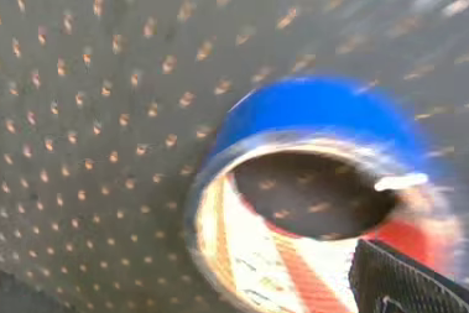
Prompt: If you push the pale peg sideways from its right side, as seen from the camera, does it move away from the gripper or toward the gripper?
Response: toward the gripper

Prompt: Left or right: which direction should I push the pale peg to close its gap with the photo's centre line?
Response: left

